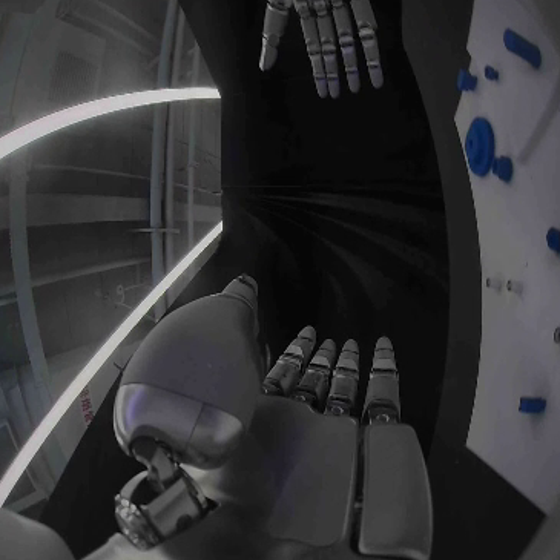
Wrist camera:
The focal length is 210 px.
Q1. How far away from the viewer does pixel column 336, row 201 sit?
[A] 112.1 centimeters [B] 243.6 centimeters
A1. [A] 112.1 centimeters

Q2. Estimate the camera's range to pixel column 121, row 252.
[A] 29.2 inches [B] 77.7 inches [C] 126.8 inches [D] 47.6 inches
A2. [B] 77.7 inches

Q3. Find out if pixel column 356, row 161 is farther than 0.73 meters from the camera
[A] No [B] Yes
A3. [B] Yes

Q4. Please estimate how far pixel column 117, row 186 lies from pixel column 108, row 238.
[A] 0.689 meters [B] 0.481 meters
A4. [B] 0.481 meters

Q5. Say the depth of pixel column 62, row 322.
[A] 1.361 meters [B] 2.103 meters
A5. [A] 1.361 meters

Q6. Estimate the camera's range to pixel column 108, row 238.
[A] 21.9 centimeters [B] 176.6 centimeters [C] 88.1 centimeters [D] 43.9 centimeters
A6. [B] 176.6 centimeters

